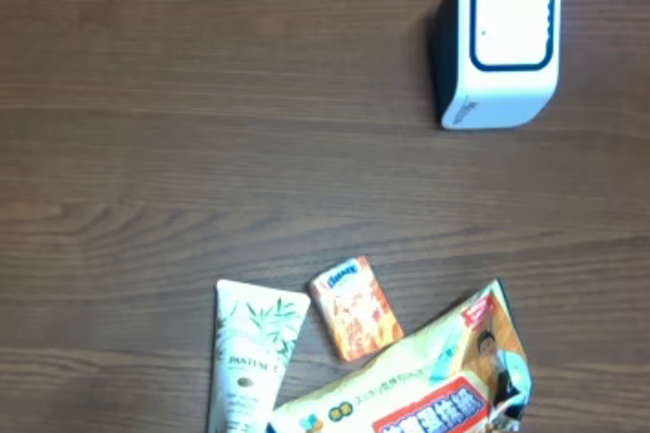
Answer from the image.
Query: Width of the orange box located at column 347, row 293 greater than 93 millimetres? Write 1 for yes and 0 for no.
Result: 0
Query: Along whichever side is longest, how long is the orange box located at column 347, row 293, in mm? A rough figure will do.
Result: Approx. 76 millimetres.
